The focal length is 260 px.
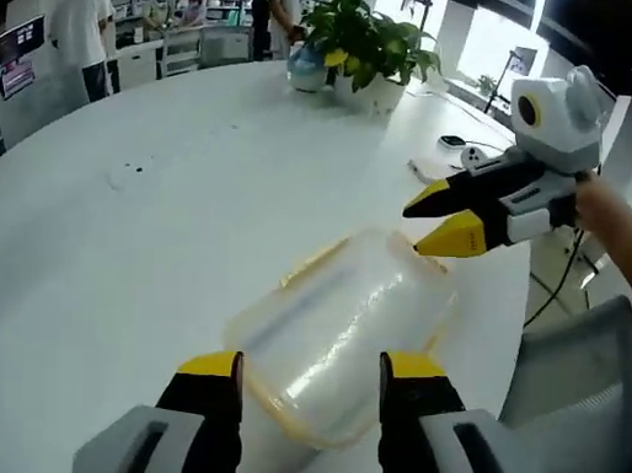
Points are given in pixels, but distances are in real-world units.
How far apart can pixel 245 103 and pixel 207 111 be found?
0.102 metres

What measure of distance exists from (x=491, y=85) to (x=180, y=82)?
12.641 ft

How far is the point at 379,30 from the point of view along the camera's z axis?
1.534ft

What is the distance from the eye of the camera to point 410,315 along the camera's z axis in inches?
10.19

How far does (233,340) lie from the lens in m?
0.209

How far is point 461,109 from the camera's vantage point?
110.4cm

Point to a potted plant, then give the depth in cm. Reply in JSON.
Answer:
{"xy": [373, 46], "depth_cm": 49.3}

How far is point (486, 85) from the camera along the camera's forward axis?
264.4 cm

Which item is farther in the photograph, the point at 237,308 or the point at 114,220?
the point at 114,220

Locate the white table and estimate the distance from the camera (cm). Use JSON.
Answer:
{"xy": [146, 235], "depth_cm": 26.4}

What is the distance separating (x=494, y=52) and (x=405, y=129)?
441.6 centimetres

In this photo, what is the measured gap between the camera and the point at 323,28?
517mm

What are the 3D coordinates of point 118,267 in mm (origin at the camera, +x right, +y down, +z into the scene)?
(-220, 35, 228)

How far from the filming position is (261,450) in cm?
14.9

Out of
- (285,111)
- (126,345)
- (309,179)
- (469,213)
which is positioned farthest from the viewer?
(285,111)

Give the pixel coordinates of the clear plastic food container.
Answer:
(342,329)

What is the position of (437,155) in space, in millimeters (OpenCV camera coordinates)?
(294, -196, 561)

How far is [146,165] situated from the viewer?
352 millimetres

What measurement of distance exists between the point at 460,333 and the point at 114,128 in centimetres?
74.6

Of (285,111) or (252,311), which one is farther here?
(285,111)
